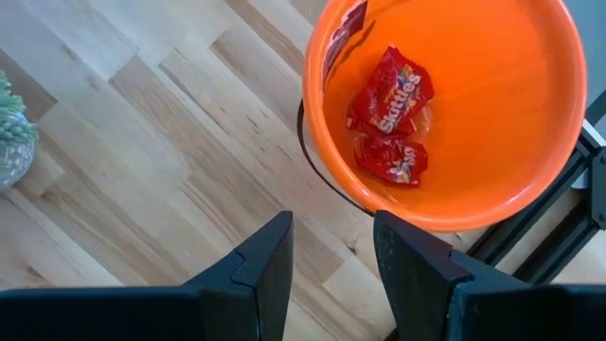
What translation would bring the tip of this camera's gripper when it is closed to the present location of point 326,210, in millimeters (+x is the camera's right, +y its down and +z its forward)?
(6, 22, 198)

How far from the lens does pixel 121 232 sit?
293mm

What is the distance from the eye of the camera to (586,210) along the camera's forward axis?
30.8 cm

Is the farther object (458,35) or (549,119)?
(458,35)

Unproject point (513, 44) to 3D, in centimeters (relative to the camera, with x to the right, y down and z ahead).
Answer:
(13.7, -8.5, 20.4)

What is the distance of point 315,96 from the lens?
0.555 feet

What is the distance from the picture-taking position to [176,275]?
0.298 metres

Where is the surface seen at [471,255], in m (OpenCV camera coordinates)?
(0.166, 0.087, 0.313)

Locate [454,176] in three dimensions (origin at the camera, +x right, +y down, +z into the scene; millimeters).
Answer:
(113, 5, 239)

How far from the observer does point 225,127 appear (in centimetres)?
29.8

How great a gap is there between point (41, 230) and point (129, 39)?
0.657 ft

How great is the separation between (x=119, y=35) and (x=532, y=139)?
1.168 ft

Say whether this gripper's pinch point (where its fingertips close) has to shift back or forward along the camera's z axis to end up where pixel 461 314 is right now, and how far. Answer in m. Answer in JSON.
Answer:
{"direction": "back", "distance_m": 0.053}

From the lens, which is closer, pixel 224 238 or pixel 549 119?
pixel 549 119

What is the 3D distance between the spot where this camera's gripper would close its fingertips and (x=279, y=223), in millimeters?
26

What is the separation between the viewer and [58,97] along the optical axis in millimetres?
285

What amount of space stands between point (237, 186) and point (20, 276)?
221 mm

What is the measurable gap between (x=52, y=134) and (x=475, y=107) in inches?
15.06

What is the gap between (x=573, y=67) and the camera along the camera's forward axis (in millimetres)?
181

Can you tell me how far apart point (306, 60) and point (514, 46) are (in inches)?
5.75

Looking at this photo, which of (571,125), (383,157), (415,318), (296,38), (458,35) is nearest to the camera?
(415,318)

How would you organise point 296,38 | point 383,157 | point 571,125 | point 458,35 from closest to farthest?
point 571,125 < point 458,35 < point 383,157 < point 296,38

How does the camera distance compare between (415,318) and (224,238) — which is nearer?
(415,318)

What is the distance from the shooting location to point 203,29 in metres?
0.294

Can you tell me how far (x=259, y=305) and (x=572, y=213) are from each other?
38.4 centimetres

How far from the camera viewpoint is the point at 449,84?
27.6 cm

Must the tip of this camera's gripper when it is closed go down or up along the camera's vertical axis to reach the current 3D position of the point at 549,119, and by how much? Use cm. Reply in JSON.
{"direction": "up", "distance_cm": 5.1}
